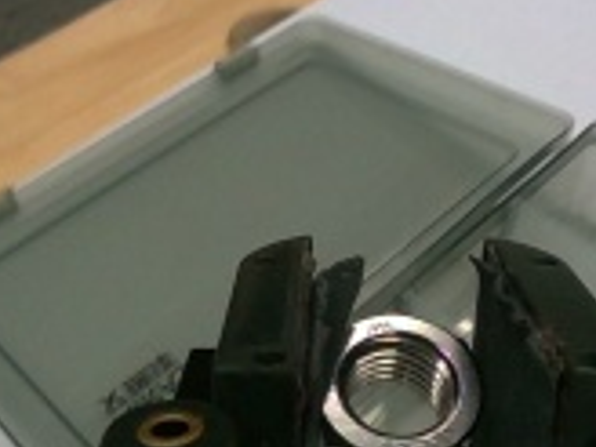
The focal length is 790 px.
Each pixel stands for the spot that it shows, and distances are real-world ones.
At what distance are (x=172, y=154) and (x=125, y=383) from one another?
105mm

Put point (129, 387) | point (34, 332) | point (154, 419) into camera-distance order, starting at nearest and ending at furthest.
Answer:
point (154, 419), point (129, 387), point (34, 332)

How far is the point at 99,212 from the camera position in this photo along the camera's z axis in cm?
28.7

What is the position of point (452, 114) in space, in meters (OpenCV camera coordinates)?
(0.059, -0.041, 0.302)

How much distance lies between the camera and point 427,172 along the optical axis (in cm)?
29.2

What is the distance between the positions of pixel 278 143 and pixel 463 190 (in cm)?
7.3

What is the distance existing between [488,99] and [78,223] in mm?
155

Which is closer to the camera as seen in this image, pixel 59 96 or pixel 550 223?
pixel 550 223

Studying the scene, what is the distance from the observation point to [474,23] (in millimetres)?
359

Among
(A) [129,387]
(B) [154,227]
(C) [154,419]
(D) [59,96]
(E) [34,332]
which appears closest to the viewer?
(C) [154,419]

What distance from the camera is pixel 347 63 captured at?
1.089 feet

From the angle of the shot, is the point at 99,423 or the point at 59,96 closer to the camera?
the point at 99,423

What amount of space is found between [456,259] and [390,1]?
0.580ft

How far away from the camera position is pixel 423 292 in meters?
0.228

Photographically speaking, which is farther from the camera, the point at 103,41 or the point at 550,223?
the point at 103,41

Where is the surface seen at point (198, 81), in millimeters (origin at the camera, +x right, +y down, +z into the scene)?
(-41, -58, 330)

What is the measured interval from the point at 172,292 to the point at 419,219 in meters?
0.089

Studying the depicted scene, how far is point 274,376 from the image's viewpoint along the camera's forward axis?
0.075 m

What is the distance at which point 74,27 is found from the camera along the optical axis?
0.404m

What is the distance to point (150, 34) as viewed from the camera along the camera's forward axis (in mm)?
398

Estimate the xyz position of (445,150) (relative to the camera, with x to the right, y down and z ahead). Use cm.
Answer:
(5.6, -2.7, 29.8)

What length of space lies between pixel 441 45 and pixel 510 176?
11.8 cm

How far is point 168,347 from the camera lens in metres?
0.247
